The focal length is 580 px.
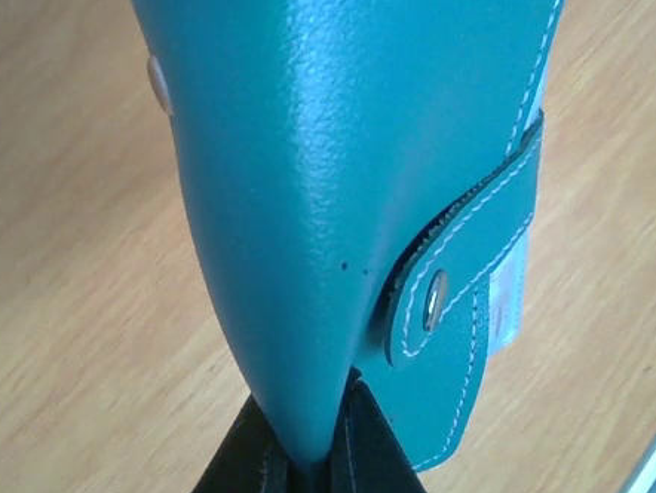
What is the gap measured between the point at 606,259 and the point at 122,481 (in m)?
0.258

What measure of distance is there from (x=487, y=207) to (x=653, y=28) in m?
0.307

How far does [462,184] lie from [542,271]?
235 mm

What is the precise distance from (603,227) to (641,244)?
1.11 inches

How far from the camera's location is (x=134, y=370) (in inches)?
9.14

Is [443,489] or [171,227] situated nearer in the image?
[171,227]

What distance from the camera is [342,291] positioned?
6.3 centimetres

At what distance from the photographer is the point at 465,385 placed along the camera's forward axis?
0.117 m

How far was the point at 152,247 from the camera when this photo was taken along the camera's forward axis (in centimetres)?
23.4

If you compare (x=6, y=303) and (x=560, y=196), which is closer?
(x=6, y=303)

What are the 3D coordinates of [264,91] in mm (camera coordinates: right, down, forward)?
(-6, -14, 50)

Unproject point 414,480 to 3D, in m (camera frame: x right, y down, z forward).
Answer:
(0.009, 0.025, 0.065)

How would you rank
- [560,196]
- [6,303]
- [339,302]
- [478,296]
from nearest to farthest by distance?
[339,302]
[478,296]
[6,303]
[560,196]

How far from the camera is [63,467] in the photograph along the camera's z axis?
0.224 meters

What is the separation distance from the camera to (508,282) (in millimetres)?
117

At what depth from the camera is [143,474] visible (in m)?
0.234

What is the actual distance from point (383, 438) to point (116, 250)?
18.1 centimetres

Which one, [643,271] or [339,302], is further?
[643,271]

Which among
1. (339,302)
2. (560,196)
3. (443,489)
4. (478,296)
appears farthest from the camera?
(560,196)

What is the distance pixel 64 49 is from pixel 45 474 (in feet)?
0.540

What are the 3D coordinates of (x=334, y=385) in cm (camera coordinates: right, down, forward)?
(0.1, 1.6, 6.9)

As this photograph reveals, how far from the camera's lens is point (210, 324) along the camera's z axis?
242 mm

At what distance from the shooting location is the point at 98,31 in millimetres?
225
